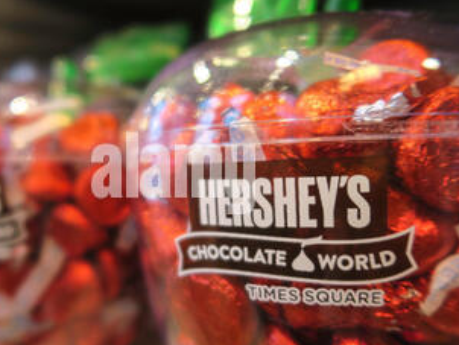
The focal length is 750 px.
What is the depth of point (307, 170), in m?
0.22
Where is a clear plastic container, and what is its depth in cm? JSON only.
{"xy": [31, 227], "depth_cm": 29.8}
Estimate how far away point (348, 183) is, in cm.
21.9
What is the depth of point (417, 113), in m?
0.22
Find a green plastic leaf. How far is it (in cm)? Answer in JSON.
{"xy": [134, 53], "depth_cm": 32.2}
